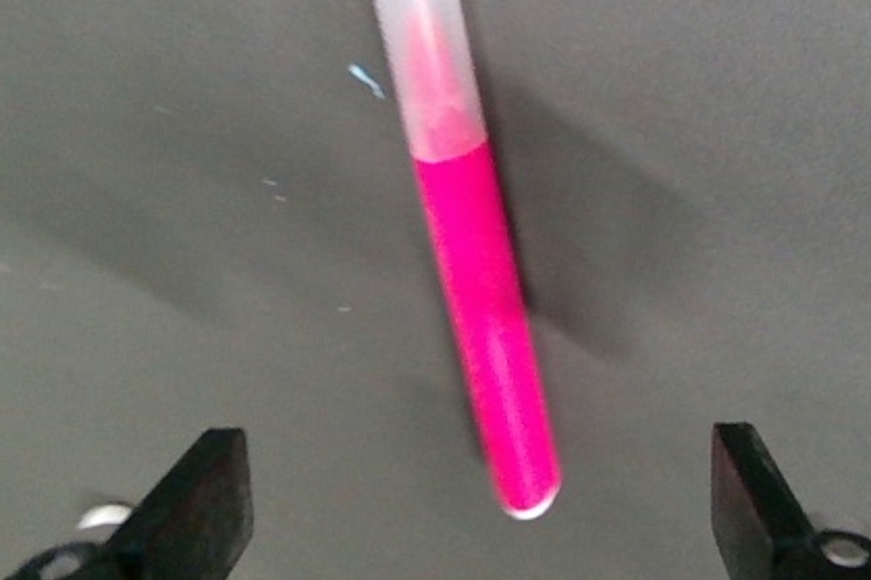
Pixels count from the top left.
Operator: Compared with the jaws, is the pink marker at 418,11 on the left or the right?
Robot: left
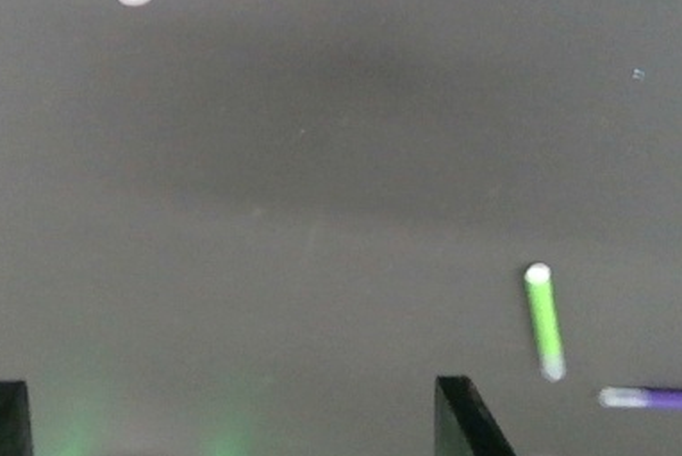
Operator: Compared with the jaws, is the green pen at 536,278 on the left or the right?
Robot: right
